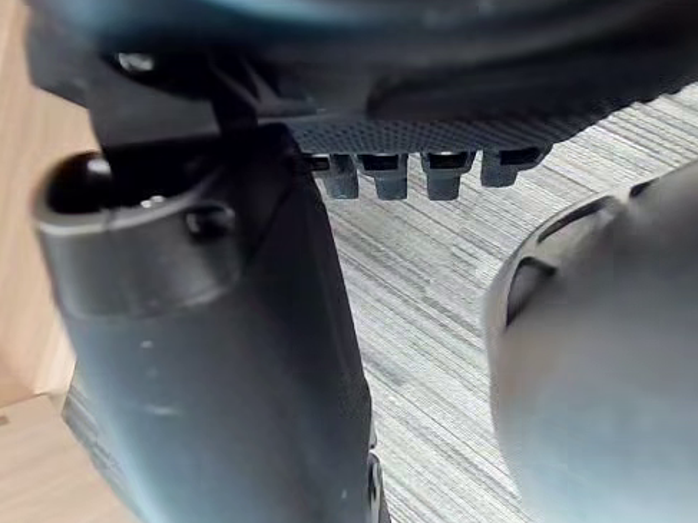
Question: Depth of the point at (178, 287) from the viewer? Measure in inches.
Answer: 1.7 inches

Question: What's the camera depth reading for the point at (0, 341)? Measure in inches.
Answer: 40.8 inches

Question: Depth reading at the point at (37, 78)? Measure in inches.
Answer: 1.9 inches

Question: From the camera, how far is the point at (164, 357)? Measure in inches.
Answer: 1.8 inches

